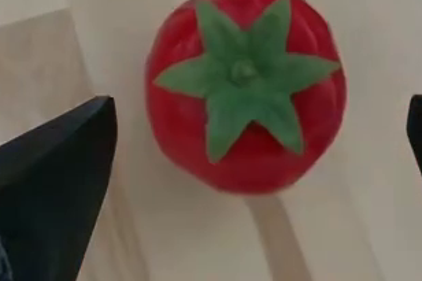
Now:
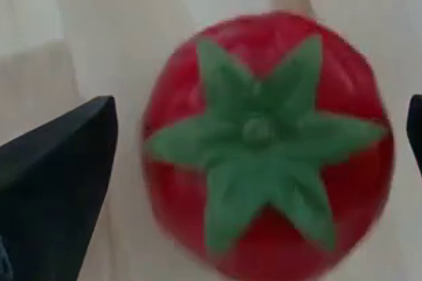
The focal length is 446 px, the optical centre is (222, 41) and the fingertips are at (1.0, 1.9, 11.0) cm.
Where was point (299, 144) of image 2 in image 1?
[275, 78]
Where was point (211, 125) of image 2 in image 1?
[207, 65]
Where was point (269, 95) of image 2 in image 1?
[251, 42]
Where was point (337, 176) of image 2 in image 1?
[304, 101]
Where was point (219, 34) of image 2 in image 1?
out of view
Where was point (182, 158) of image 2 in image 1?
[185, 90]
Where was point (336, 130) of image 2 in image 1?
[302, 67]
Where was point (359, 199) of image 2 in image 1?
[320, 119]
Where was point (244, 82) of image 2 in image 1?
[232, 33]
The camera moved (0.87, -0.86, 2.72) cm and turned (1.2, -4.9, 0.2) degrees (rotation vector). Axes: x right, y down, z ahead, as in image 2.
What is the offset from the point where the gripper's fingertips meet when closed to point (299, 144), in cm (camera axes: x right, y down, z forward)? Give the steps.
Match in image 1: (275, 78)
Lens distortion: small
Corrected for the turn = (275, 78) rotated by (-1.2, 4.9, -0.2) degrees = (314, 88)
Parallax in y = 88 - 144 = -56 px
Pixels from centre = 88 - 41 = 47 px
Depth = (focal length × move down - pixels from centre × move ahead) / parallax = (446 × (-0.86) - 47 × 2.72) / (-56) = (-383.56 - 127.84) / (-56) = -511.4 / (-56) = 9.1 cm
Right of the camera = (x - centre x) × depth / focal length = (299 - 222) × 9.1 / 446 = 1.6 cm
Down from the camera = (y - centre y) × depth / focal length = (144 - 41) × 9.1 / 446 = 2.1 cm
From the fingertips = (right, down, depth) - fingertips = (1.6, 2.1, 9.1) - (1.0, 1.9, 11.0) = (0.6, 0.2, -1.9) cm
Between the fingers? yes
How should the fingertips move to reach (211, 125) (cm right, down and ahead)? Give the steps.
Match in image 1: (207, 65)
Lens distortion: small
Corrected for the turn = (207, 65) rotated by (-1.2, 4.9, -0.2) degrees = (245, 74)
Parallax in y = 74 - 125 = -51 px
Pixels from centre = 74 - 41 = 33 px
Depth = (focal length × move down - pixels from centre × move ahead) / parallax = (446 × (-0.86) - 33 × 2.72) / (-51) = (-383.56 - 89.76) / (-51) = -473.32 / (-51) = 9.3 cm
Right of the camera = (x - centre x) × depth / focal length = (211 - 222) × 9.3 / 446 = -0.2 cm
Down from the camera = (y - centre y) × depth / focal length = (125 - 41) × 9.3 / 446 = 1.8 cm
From the fingertips = (right, down, depth) - fingertips = (-0.2, 1.8, 9.3) - (1.0, 1.9, 11.0) = (-1.2, -0.1, -1.7) cm
Between the fingers? yes
